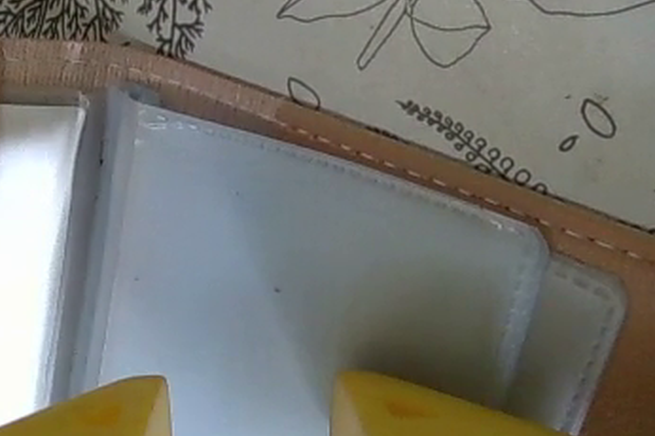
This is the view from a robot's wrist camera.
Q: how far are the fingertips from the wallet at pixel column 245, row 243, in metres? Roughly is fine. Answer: 0.02 metres
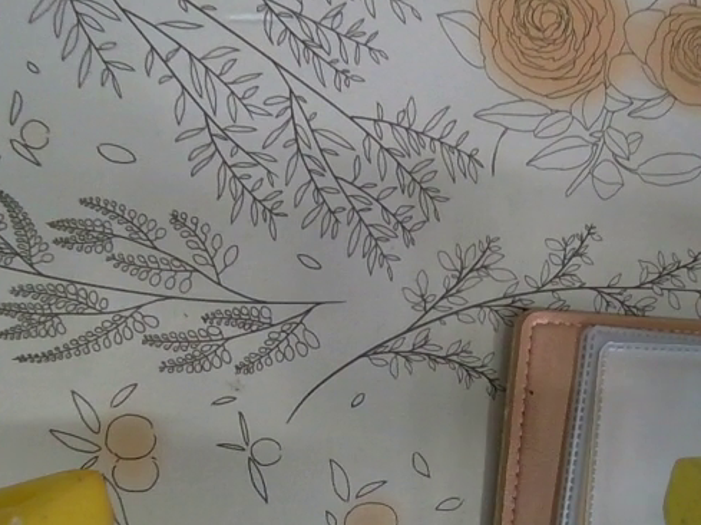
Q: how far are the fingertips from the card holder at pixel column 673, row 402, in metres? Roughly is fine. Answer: 0.09 metres
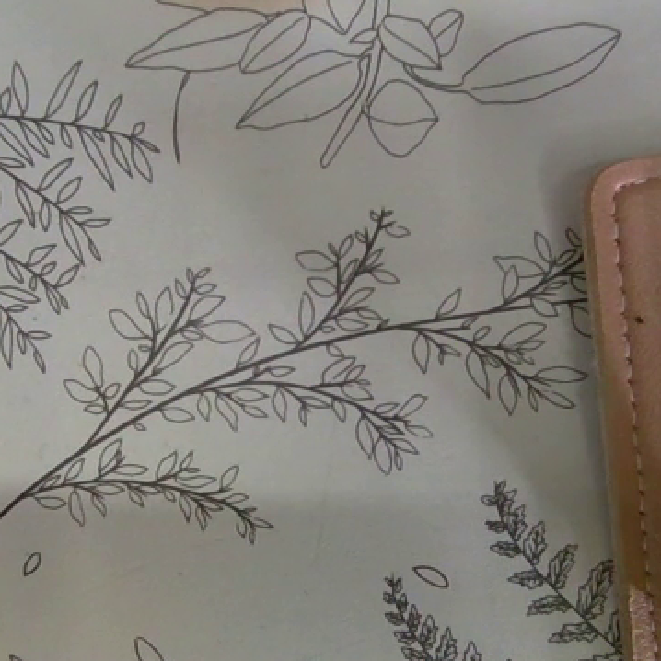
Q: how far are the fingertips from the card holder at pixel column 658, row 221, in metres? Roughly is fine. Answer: 0.06 metres
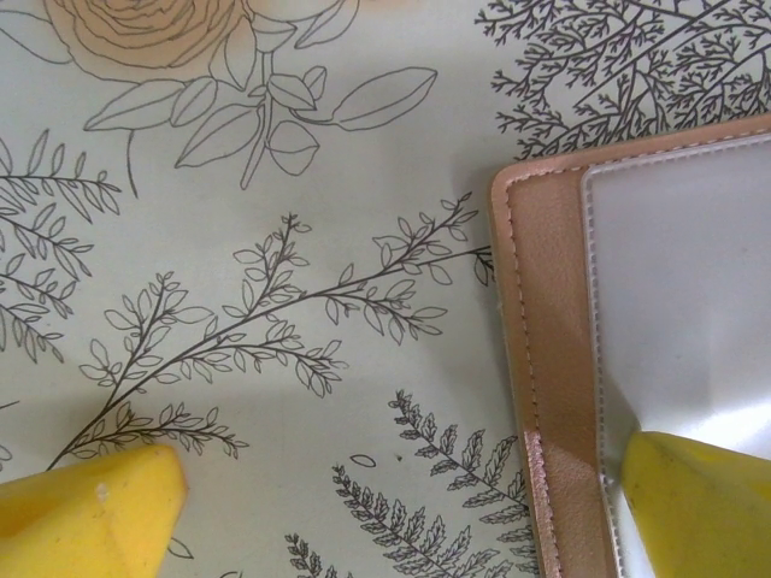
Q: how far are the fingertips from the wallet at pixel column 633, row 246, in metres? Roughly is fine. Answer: 0.06 metres
